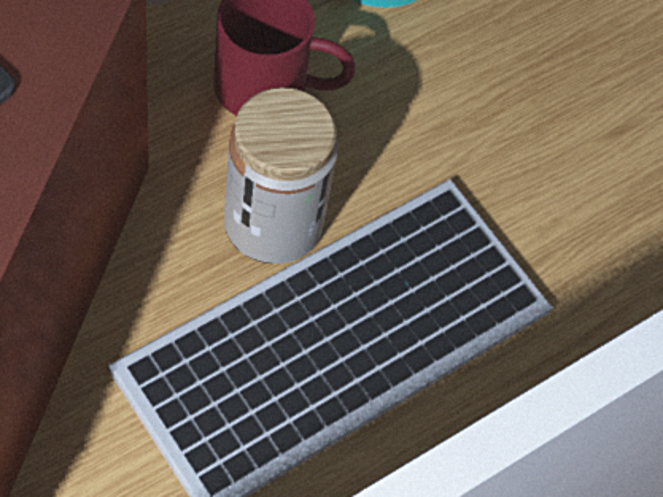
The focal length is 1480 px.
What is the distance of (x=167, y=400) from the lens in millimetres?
1030

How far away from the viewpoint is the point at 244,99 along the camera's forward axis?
1.140 metres

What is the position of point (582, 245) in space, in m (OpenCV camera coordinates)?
(0.194, -0.002, 1.140)

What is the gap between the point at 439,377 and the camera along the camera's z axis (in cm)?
106.4

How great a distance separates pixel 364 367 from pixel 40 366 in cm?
22.9

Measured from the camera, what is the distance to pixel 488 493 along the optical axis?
570mm

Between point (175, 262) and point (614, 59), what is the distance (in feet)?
1.352

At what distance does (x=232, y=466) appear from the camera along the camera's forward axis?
3.309 feet

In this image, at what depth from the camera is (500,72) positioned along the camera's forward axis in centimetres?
121.1

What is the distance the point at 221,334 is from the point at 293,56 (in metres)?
0.215

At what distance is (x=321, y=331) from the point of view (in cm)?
106.7

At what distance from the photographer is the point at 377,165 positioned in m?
1.156

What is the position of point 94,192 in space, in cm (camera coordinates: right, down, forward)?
(-15.6, -3.7, 97.5)
